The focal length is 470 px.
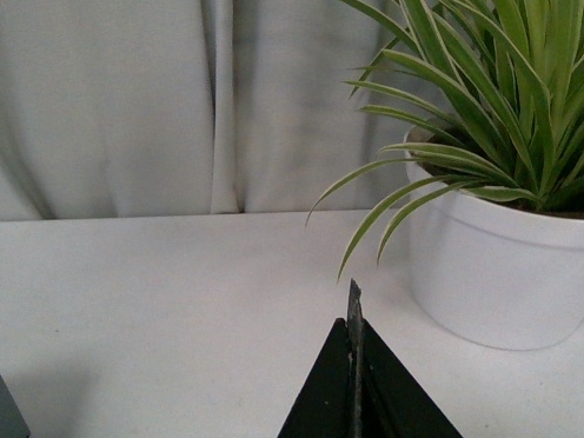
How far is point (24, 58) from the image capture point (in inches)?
15.96

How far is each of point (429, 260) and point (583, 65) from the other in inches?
6.49

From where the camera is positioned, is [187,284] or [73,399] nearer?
[73,399]

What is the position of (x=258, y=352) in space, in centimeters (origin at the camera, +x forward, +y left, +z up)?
(35.3, 2.5, -10.1)

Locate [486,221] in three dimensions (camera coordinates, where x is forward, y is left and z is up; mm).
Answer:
(282, -119, -2)

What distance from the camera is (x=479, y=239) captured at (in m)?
0.296

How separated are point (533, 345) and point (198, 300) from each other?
10.58 inches

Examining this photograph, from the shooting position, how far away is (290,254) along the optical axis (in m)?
0.458

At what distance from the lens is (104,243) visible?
48.1 centimetres

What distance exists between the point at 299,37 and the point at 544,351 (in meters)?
0.321

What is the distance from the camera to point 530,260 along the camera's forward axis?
28.7 cm

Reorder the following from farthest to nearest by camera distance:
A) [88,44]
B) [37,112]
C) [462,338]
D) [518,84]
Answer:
[37,112], [88,44], [462,338], [518,84]

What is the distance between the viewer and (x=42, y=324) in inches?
14.94

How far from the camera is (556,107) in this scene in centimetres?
27.1

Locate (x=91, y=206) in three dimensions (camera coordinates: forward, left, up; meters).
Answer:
(0.513, 0.218, 0.013)

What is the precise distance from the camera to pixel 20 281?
1.403ft

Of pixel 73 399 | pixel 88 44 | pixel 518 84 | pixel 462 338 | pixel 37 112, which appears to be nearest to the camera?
pixel 518 84

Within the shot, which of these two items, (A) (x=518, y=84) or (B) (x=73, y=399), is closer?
(A) (x=518, y=84)

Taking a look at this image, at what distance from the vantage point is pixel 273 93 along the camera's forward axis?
1.424ft

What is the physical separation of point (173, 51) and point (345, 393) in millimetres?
376

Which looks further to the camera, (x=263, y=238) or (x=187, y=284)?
(x=263, y=238)

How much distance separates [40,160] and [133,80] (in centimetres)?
14.1

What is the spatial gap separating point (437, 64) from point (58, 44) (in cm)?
31.1
